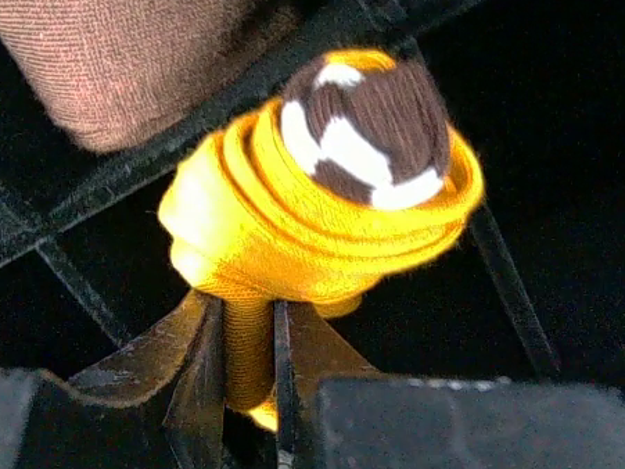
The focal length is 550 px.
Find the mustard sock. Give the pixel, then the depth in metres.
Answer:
(318, 212), 0.084 metres

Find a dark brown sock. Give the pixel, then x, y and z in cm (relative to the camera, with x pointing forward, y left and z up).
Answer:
[373,114], at (7.7, -0.9, 1.7)

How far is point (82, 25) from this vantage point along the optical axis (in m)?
0.09

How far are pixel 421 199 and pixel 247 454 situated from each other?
0.305 ft

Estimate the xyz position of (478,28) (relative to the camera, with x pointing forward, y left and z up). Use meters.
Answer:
(0.134, -0.041, 0.051)

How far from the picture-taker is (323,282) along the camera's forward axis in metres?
0.10

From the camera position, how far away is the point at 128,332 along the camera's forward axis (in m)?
0.12

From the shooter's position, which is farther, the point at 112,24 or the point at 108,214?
the point at 108,214

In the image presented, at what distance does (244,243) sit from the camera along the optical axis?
0.09 metres

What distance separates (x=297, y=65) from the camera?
91mm

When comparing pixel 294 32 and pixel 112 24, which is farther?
pixel 294 32

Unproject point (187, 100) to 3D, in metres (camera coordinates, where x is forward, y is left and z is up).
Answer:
(0.106, 0.025, 0.027)

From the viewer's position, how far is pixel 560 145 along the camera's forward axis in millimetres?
151

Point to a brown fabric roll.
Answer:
[96,4]

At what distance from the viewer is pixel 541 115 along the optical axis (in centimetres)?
14.7

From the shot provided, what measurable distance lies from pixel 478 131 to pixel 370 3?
0.07 m

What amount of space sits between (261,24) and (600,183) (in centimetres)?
10.7

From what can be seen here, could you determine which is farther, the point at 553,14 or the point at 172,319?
the point at 553,14

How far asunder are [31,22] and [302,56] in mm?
49

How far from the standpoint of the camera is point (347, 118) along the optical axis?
0.08 m
